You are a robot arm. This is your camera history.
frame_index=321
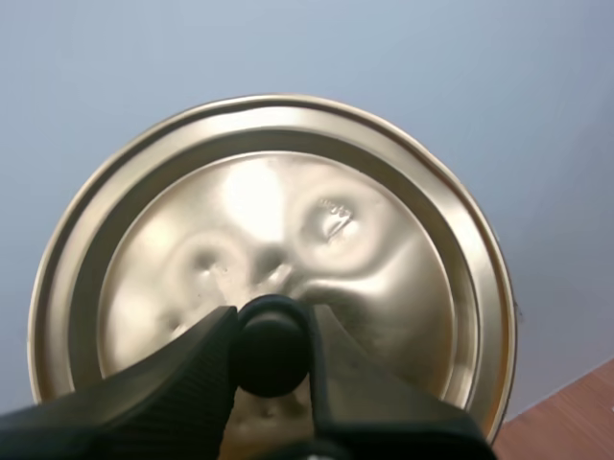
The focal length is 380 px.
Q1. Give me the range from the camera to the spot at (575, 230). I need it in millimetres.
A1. 493 mm

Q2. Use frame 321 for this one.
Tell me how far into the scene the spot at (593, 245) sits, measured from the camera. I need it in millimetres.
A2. 513 mm

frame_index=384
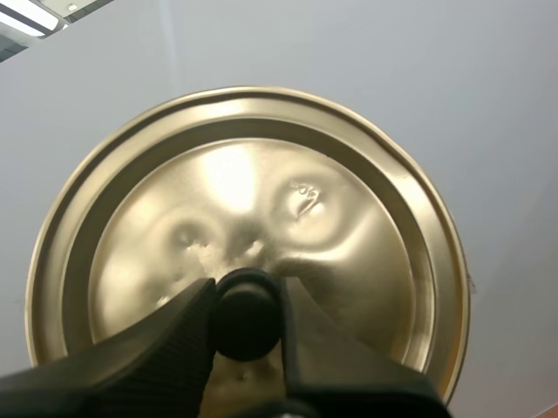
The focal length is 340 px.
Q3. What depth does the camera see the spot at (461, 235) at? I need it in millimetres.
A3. 441 mm

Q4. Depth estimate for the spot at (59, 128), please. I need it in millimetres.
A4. 406 mm

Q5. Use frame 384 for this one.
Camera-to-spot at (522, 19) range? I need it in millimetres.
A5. 395 mm

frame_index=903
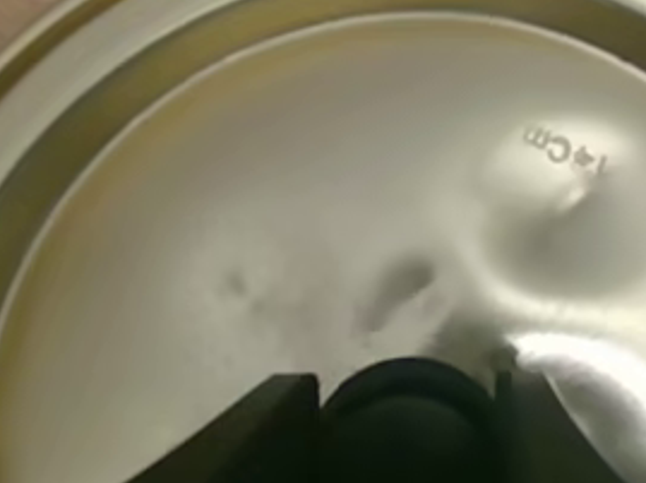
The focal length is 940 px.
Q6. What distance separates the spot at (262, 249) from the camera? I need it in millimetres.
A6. 145 mm

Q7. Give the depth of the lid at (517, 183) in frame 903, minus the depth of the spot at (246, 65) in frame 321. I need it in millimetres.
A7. -201 mm

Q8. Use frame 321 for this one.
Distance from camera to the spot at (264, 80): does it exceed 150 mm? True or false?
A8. true

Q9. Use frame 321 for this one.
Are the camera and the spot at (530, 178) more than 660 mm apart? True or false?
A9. false

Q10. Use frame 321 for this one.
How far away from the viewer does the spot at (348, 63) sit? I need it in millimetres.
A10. 348 mm

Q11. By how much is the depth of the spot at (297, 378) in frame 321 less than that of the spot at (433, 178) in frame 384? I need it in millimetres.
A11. 304 mm

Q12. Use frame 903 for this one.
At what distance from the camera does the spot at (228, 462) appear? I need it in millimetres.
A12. 100 mm

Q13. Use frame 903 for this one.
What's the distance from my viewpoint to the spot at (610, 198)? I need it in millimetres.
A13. 135 mm

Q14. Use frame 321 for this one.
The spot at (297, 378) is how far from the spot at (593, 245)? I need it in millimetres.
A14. 562 mm

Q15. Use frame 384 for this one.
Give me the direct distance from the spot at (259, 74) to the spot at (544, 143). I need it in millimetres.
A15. 365 mm

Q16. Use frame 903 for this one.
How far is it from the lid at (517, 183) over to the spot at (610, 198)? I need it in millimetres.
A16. 14 mm

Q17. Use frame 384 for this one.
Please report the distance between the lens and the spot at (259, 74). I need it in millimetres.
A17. 398 mm

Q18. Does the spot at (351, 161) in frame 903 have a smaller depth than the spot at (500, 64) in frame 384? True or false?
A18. true

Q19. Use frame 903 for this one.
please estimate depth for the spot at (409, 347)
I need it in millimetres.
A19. 141 mm

